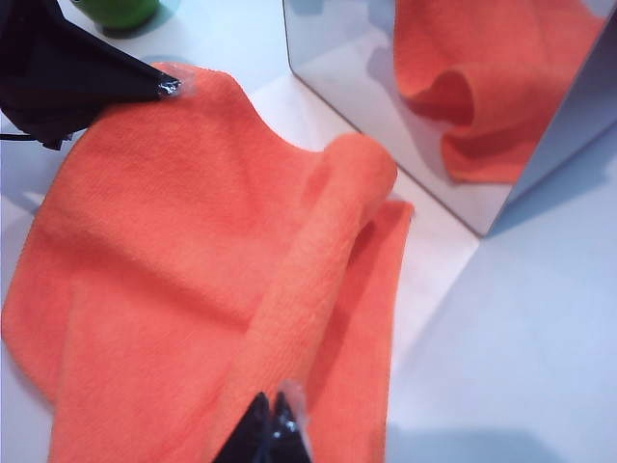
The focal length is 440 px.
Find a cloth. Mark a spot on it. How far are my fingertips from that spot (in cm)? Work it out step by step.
Where the fingertips would meet: pixel (273, 400), depth ~ 9.6 cm
Cloth: pixel (208, 260), depth ~ 25.0 cm
Ahead = object depth - fingertip depth = 25.0 - 9.6 = 15.4 cm
Right of the fingertips ~ -5.1 cm
Down from the fingertips ~ -2.0 cm
Straight-line distance = sqrt(ahead**2 + right**2 + down**2) = sqrt(15.4**2 + (-5.1)**2 + (-2.0)**2) = 16.3 cm
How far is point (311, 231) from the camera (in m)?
0.214
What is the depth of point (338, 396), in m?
0.221
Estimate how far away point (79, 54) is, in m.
0.222
